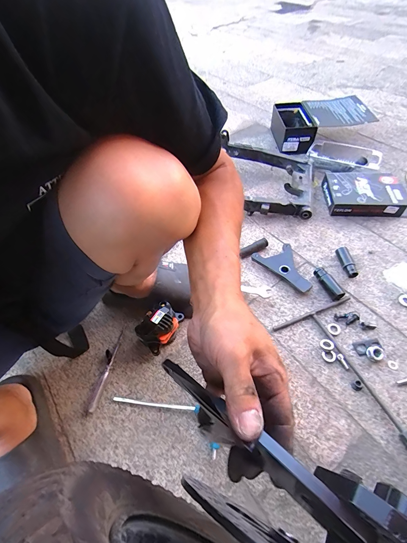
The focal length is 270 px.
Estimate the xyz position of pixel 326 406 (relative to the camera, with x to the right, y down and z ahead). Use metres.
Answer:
(0.210, 0.230, 0.464)

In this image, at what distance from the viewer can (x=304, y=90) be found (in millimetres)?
1147

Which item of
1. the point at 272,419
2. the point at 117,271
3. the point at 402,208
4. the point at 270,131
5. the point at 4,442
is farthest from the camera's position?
the point at 270,131

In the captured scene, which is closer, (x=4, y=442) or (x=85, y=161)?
(x=85, y=161)

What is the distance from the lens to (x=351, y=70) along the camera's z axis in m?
1.23

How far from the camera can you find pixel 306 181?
2.473ft

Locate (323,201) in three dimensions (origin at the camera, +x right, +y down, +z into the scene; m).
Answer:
(0.339, -0.196, 0.766)

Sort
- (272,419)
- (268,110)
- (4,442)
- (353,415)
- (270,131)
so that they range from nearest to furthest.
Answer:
(272,419)
(4,442)
(353,415)
(270,131)
(268,110)

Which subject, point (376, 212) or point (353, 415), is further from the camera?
point (376, 212)

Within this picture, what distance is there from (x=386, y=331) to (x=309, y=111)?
76.1 cm

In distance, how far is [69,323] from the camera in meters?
0.43

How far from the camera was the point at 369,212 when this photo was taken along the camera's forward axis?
2.299 ft

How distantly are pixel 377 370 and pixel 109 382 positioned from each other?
48.8 centimetres

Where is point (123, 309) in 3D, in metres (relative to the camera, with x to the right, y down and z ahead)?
(-0.175, 0.083, 0.597)

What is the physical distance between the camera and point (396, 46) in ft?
4.37

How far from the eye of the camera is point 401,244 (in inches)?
25.87

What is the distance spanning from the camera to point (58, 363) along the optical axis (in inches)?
20.82

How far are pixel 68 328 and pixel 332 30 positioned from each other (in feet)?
6.80

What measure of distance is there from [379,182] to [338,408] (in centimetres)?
60.2

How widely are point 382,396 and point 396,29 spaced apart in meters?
2.01

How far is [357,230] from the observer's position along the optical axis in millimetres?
693

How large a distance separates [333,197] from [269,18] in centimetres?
184.8

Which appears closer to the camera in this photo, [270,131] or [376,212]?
[376,212]
